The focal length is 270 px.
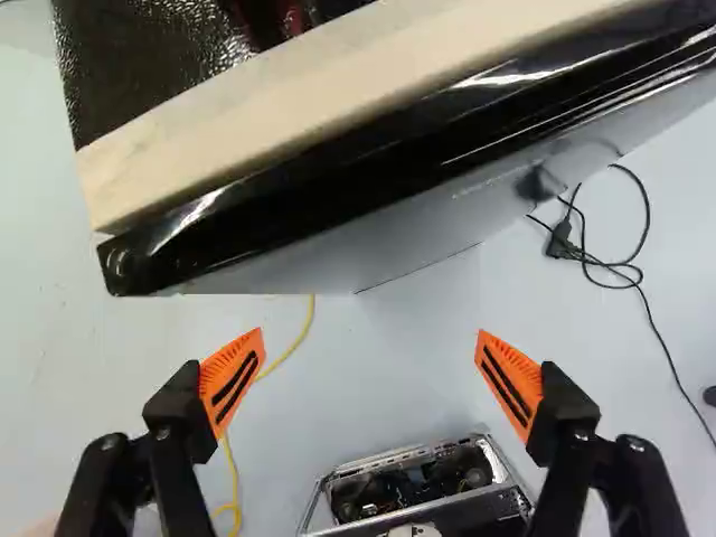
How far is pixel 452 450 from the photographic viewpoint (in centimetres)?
79.0

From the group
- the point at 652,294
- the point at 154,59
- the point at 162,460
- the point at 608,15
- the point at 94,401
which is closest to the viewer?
the point at 162,460

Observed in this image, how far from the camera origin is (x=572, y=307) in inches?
34.31

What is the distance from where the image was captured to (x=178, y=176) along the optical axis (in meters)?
0.141

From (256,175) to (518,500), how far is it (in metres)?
0.757

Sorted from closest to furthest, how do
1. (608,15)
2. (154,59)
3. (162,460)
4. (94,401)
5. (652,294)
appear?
(162,460), (608,15), (154,59), (652,294), (94,401)

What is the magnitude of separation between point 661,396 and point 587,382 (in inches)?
9.48

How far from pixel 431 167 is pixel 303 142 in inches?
2.73

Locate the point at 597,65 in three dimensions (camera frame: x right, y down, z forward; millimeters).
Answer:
(119, -111, 134)

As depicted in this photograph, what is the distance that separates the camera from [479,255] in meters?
0.910

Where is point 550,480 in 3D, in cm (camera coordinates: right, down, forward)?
(6.2, 6.8, 8.8)

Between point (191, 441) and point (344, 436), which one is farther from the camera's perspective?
point (344, 436)

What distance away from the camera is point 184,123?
14.2 cm

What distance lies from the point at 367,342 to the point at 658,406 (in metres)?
0.960

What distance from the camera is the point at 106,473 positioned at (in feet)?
0.290

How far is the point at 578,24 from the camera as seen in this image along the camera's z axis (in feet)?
0.418

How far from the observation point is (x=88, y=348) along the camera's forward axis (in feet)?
3.331

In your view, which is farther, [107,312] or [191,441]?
[107,312]

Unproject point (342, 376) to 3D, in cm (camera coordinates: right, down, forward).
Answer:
(-8.9, 33.6, 92.5)

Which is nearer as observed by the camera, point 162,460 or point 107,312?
point 162,460

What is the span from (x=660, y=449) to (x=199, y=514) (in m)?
1.324

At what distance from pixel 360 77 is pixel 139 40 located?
14.2 cm

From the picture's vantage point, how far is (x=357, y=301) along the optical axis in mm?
938
